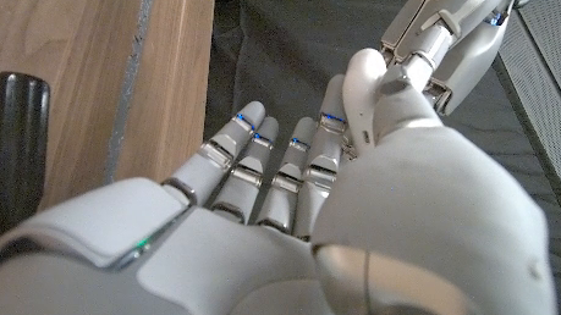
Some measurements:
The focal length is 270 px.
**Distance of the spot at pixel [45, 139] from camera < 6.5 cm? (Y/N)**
N

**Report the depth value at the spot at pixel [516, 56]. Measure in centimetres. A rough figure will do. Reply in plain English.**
I'd say 139 cm.

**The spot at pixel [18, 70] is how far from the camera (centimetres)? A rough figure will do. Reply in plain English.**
I'd estimate 17 cm.

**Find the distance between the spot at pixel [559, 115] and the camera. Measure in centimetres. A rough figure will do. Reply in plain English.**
Estimated at 120 cm.

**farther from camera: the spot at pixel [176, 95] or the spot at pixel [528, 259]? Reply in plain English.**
The spot at pixel [176, 95], I'd say.

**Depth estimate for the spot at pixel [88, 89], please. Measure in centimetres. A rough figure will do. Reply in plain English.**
23 cm or so.

